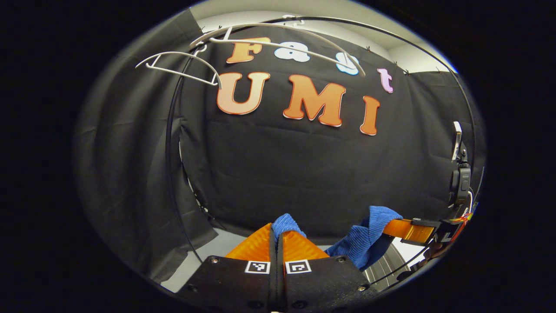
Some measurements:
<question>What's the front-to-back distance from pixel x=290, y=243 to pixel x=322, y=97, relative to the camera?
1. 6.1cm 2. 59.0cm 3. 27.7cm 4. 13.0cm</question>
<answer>2</answer>
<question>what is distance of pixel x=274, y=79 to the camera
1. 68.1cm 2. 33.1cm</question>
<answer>1</answer>
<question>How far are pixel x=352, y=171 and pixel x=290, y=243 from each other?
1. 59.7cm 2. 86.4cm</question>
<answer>2</answer>
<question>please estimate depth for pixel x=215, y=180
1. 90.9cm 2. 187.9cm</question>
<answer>1</answer>
